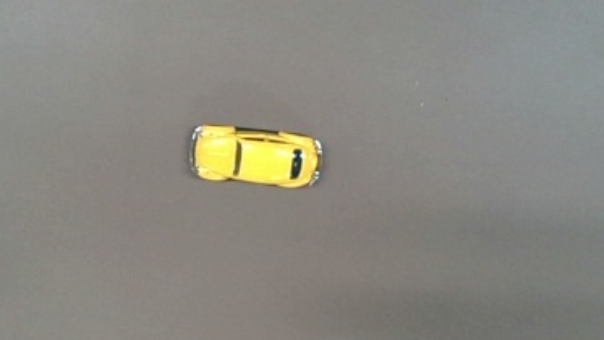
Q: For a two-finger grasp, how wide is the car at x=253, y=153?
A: ~4.4 cm
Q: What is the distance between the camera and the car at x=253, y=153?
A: ~52.2 cm
